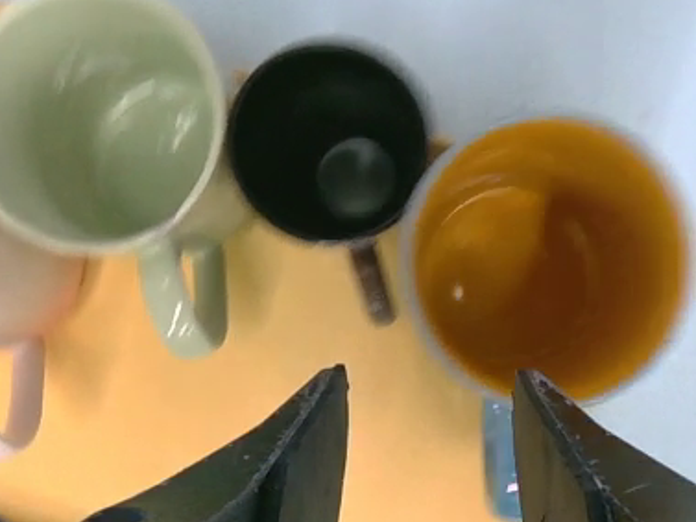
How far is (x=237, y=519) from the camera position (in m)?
0.076

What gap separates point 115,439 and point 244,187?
14.9 centimetres

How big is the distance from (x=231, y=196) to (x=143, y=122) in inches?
3.14

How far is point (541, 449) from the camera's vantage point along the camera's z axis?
0.351 ft

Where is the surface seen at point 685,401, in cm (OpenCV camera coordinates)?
(15.0, 6.2, 30.3)

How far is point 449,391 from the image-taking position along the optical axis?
311 millimetres

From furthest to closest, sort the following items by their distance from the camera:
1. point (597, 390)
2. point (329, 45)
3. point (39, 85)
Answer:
point (39, 85), point (329, 45), point (597, 390)

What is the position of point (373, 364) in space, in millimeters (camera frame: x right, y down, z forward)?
(12, 45, 315)

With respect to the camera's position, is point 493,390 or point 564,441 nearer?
point 564,441

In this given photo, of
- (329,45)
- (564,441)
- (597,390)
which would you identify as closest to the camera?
(564,441)

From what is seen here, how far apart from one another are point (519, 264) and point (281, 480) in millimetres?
232

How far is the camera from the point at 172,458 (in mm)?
322

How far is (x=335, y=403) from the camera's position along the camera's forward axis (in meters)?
0.134

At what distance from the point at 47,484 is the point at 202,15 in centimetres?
21.8

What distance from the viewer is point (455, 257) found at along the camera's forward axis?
0.308m

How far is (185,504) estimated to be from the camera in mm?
82

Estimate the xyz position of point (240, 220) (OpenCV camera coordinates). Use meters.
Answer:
(-0.043, -0.016, 0.305)

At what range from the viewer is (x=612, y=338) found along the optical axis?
0.746 feet

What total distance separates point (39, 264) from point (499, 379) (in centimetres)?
17.3

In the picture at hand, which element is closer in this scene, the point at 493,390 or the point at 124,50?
the point at 493,390

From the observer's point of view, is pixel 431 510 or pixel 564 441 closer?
pixel 564 441

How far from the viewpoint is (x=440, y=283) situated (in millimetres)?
307

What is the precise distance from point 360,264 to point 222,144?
0.192 feet
